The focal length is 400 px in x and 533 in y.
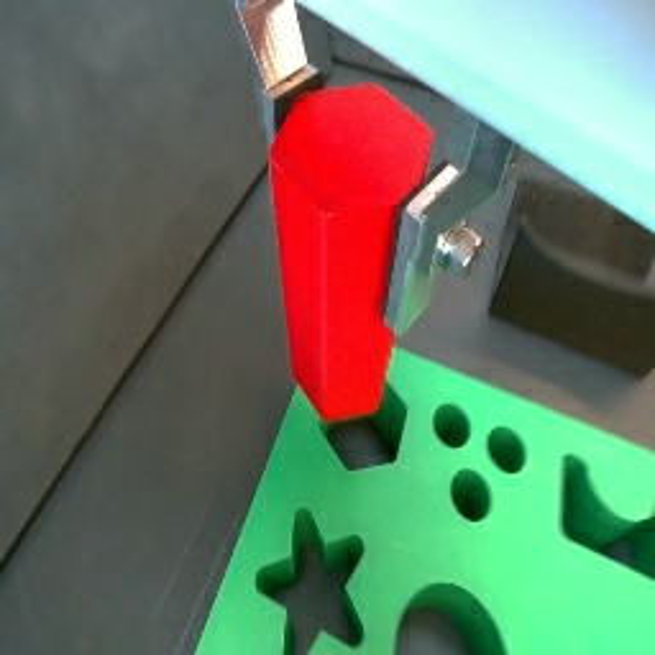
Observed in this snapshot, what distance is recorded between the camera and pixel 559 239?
347 mm

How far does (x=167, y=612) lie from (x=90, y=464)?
9.8 centimetres

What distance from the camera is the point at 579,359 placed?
0.306 meters

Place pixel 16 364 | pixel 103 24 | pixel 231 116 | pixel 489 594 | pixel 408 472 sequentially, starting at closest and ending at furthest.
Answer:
pixel 489 594 → pixel 408 472 → pixel 16 364 → pixel 103 24 → pixel 231 116

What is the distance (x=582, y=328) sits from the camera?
290mm

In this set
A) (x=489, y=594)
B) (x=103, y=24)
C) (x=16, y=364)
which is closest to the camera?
(x=489, y=594)

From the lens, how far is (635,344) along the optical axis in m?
0.276

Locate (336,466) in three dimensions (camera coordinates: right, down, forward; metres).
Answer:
(0.009, 0.056, 0.218)

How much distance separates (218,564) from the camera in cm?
24.4

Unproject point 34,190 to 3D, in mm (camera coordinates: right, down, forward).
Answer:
(-181, -67, 252)

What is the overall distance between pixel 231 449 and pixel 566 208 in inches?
12.38

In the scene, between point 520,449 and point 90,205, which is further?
point 90,205

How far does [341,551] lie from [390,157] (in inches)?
6.21

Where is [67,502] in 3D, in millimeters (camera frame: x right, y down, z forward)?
(-167, 86, 263)

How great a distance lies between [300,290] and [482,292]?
24.6cm

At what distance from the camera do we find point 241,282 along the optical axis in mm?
348

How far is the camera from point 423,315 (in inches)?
12.93

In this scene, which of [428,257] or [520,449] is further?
[520,449]

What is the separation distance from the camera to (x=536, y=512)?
205 millimetres

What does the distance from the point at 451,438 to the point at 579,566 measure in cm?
8.0

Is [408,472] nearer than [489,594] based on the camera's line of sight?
No

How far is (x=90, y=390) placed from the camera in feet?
0.936

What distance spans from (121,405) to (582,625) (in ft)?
0.971
